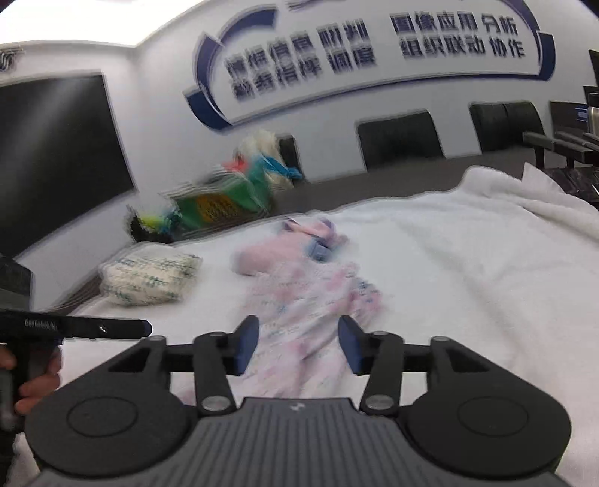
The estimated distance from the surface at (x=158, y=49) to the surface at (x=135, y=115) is 78.6 centimetres.
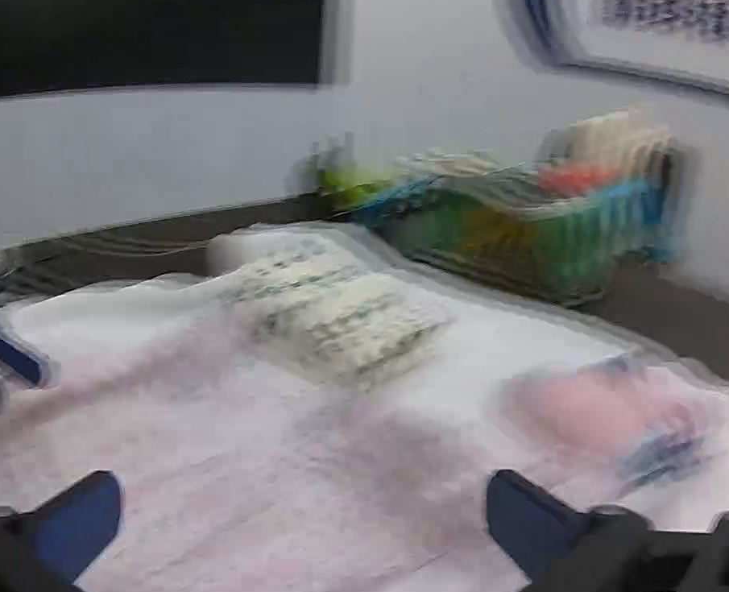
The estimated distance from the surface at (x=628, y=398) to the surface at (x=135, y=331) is 46.0 centimetres.
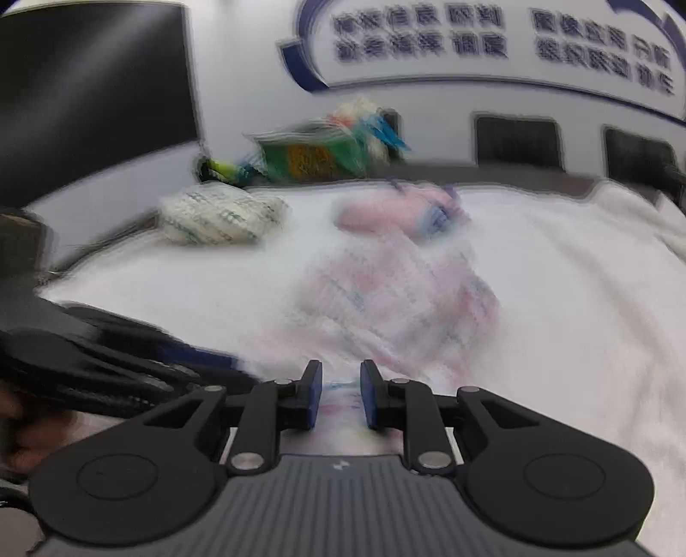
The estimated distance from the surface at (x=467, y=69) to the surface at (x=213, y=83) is 215.0 centimetres.
